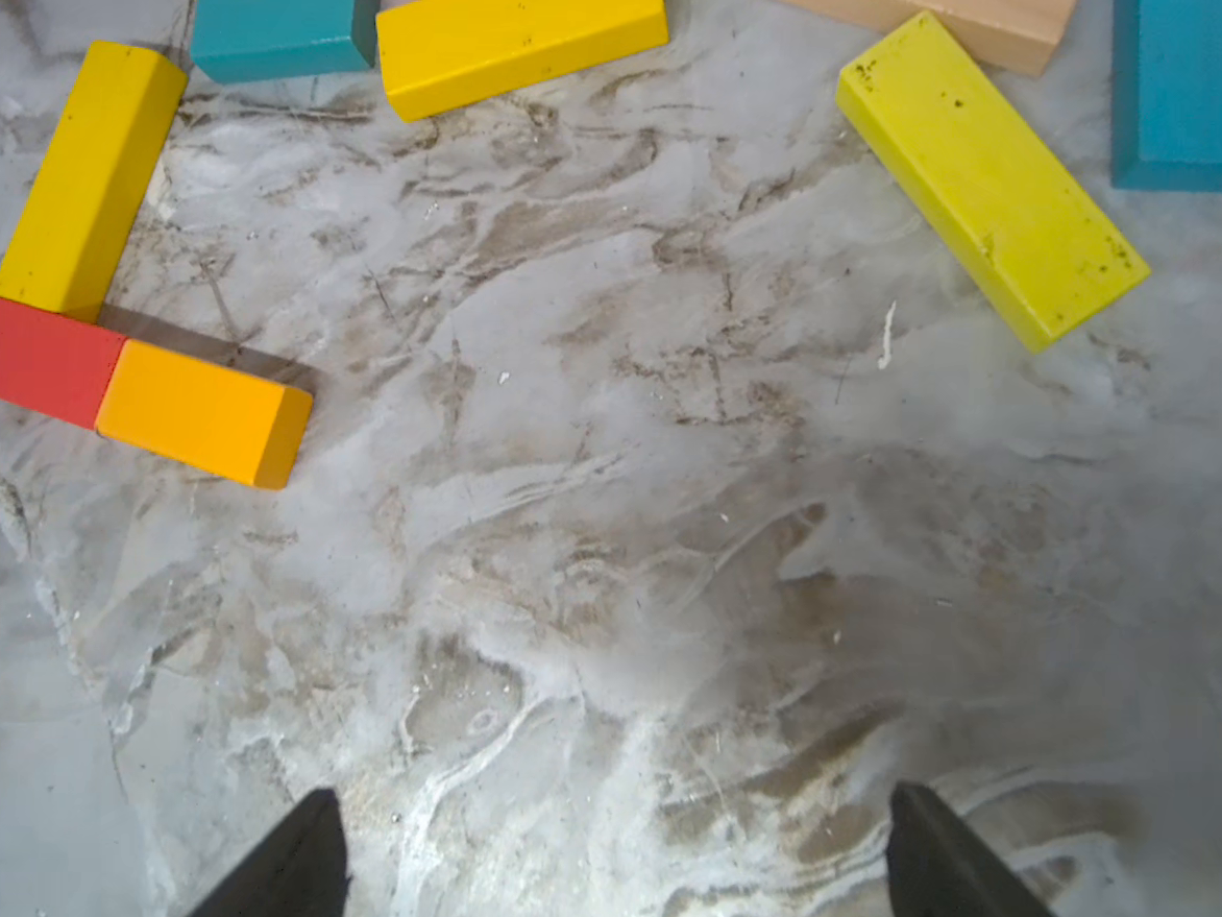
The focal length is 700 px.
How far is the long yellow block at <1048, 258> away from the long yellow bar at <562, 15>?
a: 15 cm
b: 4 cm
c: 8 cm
a: 15 cm

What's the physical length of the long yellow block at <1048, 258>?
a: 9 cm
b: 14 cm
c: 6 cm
a: 9 cm

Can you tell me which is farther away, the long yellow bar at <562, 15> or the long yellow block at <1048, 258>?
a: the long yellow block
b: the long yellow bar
b: the long yellow bar

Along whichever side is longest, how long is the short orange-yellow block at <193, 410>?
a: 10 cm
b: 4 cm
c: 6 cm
c: 6 cm

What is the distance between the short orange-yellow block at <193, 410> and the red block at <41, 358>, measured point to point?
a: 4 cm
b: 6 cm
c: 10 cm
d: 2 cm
b: 6 cm

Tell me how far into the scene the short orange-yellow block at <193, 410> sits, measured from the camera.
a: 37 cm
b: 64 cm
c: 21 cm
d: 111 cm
c: 21 cm

